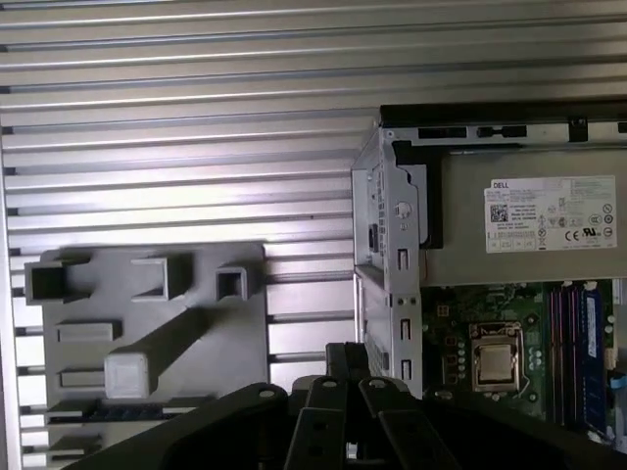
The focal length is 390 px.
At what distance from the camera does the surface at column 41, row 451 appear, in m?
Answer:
0.385 m
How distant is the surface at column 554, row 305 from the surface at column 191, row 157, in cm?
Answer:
37.5 cm
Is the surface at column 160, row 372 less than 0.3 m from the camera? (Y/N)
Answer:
Y
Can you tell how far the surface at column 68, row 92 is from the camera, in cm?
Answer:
37.6 cm
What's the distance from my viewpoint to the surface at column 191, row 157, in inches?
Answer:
14.8 in
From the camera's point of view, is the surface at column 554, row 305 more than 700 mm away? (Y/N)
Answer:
N
